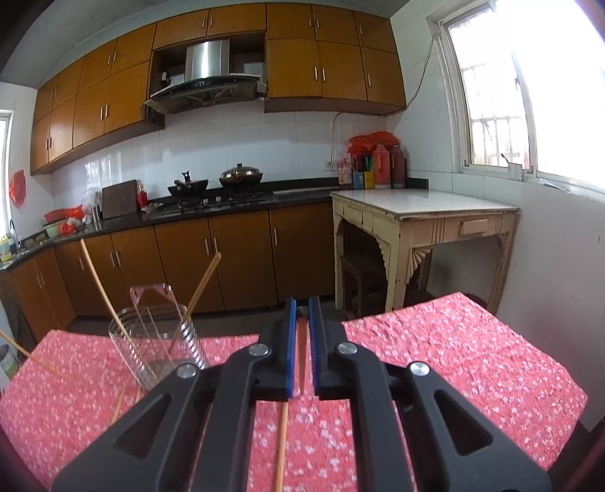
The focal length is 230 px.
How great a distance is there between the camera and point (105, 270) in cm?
123.5

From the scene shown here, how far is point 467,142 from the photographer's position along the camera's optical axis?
1.152 meters

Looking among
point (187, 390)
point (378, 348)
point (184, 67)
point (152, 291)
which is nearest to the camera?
point (187, 390)

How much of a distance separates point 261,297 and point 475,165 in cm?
166.6

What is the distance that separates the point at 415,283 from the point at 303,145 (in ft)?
4.716

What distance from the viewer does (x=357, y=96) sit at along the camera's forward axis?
1.434 metres

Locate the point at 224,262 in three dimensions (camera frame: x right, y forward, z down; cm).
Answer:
(-48.9, 141.1, 10.1)

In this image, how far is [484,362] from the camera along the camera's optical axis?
288 mm

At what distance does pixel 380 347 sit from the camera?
1.280ft

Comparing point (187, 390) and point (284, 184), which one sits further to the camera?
point (284, 184)

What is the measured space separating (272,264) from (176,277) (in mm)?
654

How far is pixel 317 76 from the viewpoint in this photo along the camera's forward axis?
4.385ft

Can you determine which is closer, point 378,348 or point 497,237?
point 378,348

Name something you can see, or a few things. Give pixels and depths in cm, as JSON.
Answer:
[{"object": "cream side table", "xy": [421, 219], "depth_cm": 67.7}]

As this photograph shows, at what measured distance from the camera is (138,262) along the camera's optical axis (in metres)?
1.281

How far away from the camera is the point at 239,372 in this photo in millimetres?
65

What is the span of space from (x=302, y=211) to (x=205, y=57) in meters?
1.380

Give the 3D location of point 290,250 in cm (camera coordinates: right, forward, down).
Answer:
(-7.7, 147.6, 3.0)
